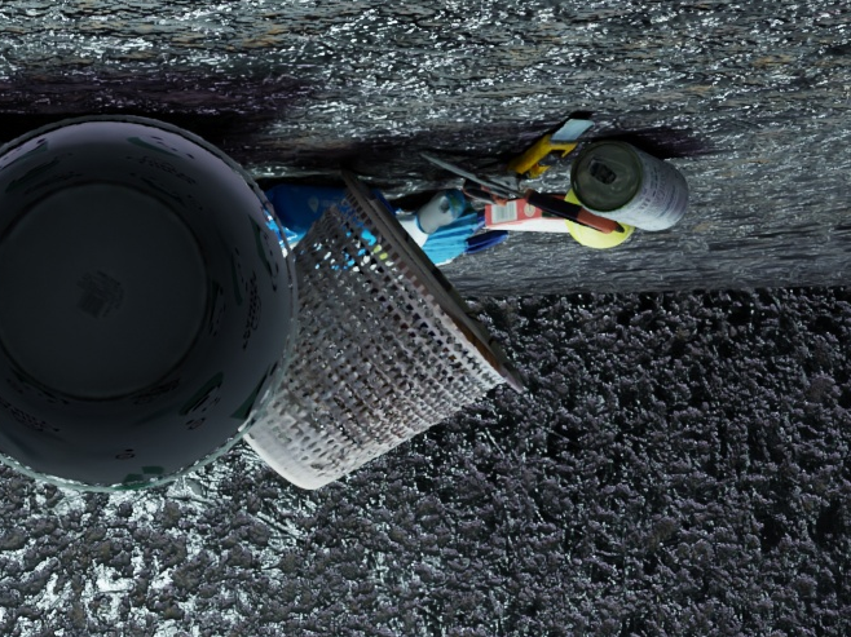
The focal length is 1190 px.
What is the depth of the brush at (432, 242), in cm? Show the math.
Opposite edges: (388, 203), (439, 265)
Physical size across the view ≈ 7.5 cm
Size in pixels = √((439 - 388)² + (265 - 203)²) = 80 px
Depth = focal length × physical size / size in pixels = 1190 × 7.5 / 80 = 111.6 cm
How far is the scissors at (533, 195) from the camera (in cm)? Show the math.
Opposite edges: (426, 159), (621, 226)
Physical size across the view ≈ 16.8 cm
Size in pixels = √((621 - 426)² + (226 - 159)²) = 206 px
Depth = focal length × physical size / size in pixels = 1190 × 16.8 / 206 = 97.0 cm
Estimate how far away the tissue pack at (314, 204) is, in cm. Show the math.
Opposite edges: (279, 224), (381, 193)
Physical size across the view ≈ 9.6 cm
Size in pixels = √((381 - 279)² + (224 - 193)²) = 107 px
Depth = focal length × physical size / size in pixels = 1190 × 9.6 / 107 = 106.8 cm
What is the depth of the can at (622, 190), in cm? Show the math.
Opposite edges: (573, 162), (687, 207)
Physical size across the view ≈ 9.6 cm
Size in pixels = √((687 - 573)² + (207 - 162)²) = 123 px
Depth = focal length × physical size / size in pixels = 1190 × 9.6 / 123 = 92.9 cm
